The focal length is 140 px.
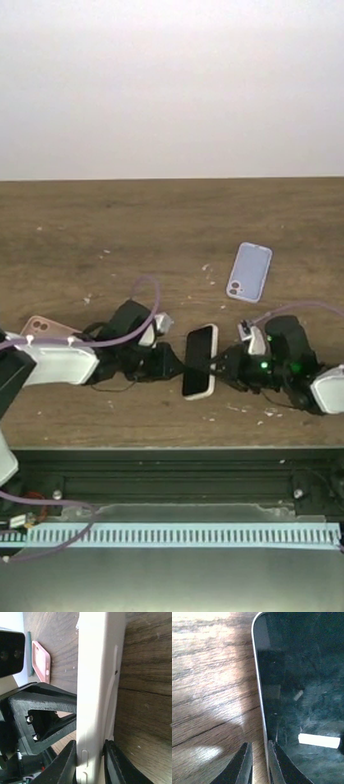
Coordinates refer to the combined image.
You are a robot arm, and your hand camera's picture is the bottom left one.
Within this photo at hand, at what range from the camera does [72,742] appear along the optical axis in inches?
3.44

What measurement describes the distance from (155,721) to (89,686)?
0.066 metres

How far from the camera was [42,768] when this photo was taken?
0.425 metres

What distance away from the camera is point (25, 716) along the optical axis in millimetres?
137

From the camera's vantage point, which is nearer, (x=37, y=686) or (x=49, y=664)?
(x=37, y=686)

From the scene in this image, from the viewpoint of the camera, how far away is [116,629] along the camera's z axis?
0.253 feet

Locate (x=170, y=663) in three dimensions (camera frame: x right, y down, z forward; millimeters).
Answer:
(54, -22, 89)

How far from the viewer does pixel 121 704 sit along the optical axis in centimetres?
13.0

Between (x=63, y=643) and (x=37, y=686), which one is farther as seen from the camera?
(x=63, y=643)

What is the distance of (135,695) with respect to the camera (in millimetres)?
115

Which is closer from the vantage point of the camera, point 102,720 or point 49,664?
point 102,720

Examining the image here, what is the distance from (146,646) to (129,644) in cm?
1.7

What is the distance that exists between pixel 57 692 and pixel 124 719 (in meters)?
0.078

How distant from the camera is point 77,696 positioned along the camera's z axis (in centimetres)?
6.9

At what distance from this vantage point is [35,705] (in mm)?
133

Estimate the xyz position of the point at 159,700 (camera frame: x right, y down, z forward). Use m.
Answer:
(0.052, 0.002, 0.097)

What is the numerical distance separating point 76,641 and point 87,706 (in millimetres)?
154

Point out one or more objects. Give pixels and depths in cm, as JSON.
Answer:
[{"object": "pink rounded slab", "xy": [41, 660], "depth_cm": 36.6}]
